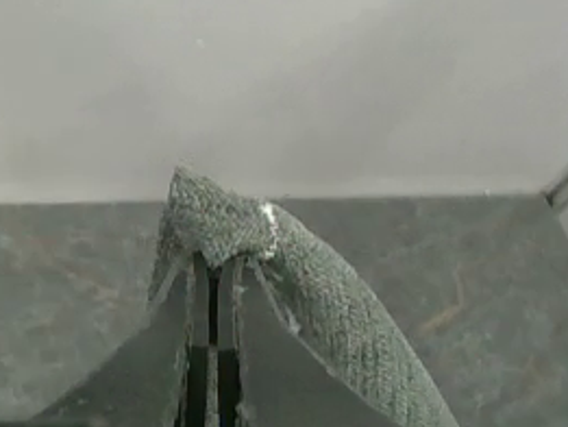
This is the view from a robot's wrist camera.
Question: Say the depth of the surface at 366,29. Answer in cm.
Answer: 75.2

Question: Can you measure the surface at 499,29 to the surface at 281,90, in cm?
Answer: 21.8

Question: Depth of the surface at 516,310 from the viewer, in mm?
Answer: 966

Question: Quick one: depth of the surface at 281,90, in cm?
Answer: 78.4

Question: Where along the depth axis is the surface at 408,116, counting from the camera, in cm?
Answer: 89.0

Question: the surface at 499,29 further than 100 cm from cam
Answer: no

